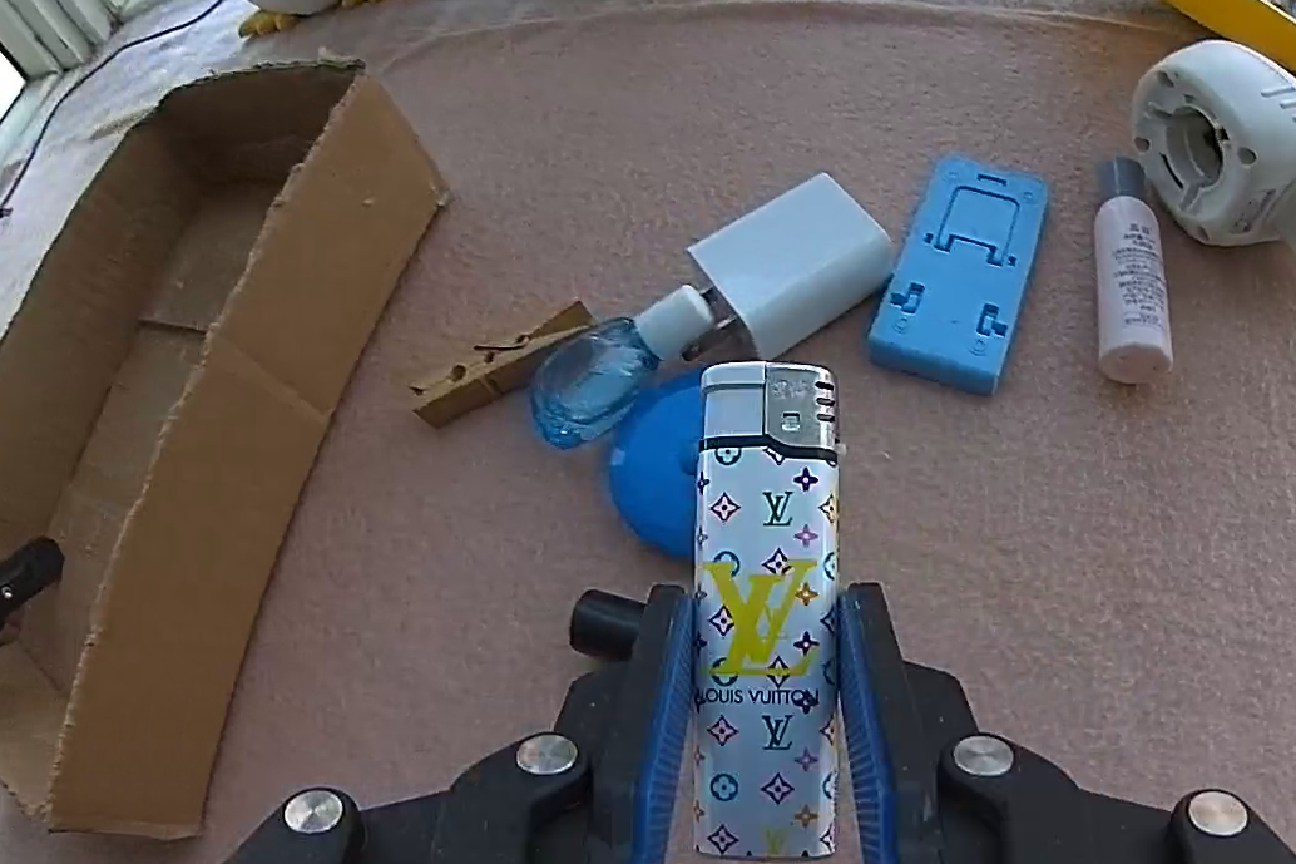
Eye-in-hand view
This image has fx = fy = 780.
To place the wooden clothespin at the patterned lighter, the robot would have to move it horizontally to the right in the image.
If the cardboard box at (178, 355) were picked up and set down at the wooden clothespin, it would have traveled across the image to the right.
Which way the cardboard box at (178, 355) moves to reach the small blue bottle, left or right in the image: right.
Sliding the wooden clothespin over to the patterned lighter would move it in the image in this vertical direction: down.
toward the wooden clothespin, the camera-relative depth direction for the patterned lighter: farther
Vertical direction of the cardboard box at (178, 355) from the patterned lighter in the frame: up
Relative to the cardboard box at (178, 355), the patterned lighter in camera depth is closer.
